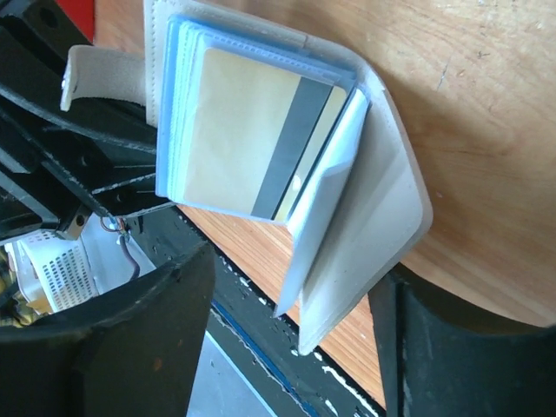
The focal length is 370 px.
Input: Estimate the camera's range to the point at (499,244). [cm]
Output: approx. 12.2 cm
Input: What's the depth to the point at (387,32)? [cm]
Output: approx. 12.8 cm
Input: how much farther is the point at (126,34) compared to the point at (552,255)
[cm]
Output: approx. 19.2 cm
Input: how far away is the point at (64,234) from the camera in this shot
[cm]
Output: approx. 20.0 cm
